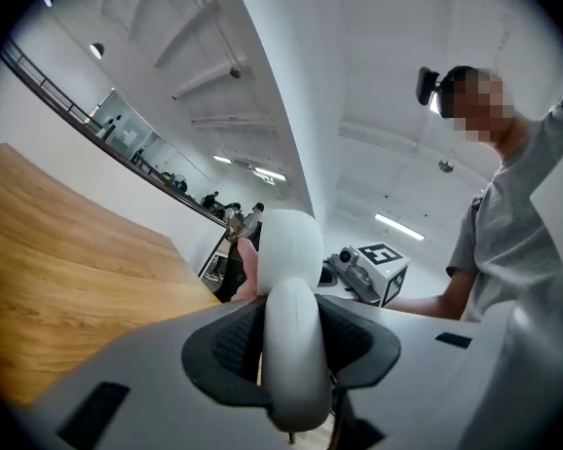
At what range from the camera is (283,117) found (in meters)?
1.24

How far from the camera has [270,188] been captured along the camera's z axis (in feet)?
17.38

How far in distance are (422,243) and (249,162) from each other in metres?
6.14

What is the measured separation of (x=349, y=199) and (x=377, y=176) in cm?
123.9

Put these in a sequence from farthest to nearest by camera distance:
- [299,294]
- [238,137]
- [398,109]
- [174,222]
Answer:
1. [238,137]
2. [398,109]
3. [174,222]
4. [299,294]

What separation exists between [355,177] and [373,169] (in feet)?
1.86

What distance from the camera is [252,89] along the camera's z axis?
249.4 cm

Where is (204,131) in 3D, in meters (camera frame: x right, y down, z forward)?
(-3.154, -3.750, 4.961)

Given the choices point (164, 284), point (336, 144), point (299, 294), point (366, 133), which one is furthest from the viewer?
point (336, 144)

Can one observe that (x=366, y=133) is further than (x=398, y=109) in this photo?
Yes

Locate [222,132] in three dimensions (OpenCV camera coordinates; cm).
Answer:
(-211.6, -327.0, 452.2)

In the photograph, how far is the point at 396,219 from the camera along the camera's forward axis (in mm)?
3423

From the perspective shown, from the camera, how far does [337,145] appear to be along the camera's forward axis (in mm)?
2577

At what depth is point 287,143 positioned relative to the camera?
5.192 feet

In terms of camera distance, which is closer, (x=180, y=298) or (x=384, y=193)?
(x=180, y=298)

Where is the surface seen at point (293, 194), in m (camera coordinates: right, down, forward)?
(0.423, -1.077, 5.042)

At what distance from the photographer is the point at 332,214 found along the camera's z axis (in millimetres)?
4601

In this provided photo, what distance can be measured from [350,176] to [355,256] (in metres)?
3.72

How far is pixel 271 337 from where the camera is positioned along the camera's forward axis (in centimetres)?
7.8

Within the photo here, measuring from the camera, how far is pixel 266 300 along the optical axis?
0.10 meters

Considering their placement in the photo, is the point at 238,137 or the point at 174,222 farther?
the point at 238,137

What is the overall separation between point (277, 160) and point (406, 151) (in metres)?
3.54

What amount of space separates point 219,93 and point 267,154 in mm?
2260
